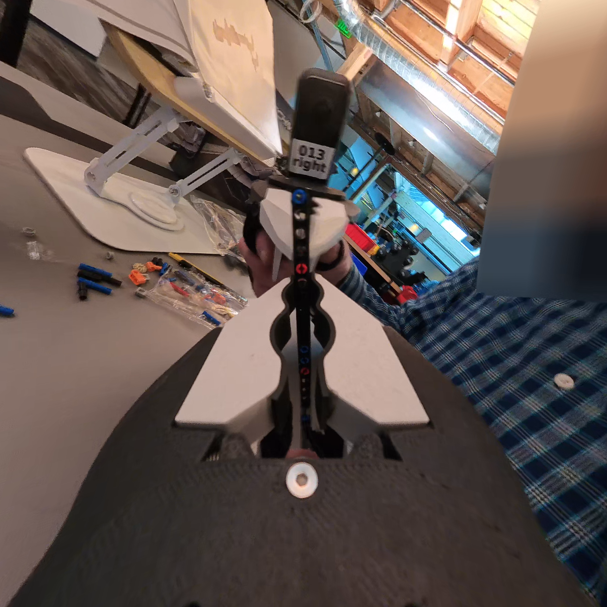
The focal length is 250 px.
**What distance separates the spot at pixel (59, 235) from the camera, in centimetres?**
approx. 23.5 centimetres

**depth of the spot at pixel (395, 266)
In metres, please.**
approx. 1.990 metres

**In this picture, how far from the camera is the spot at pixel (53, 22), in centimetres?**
approx. 293.9 centimetres

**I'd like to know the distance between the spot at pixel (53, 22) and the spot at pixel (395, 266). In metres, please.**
approx. 4.757 metres

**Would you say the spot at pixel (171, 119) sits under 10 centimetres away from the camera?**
no

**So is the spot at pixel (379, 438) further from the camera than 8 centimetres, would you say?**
no

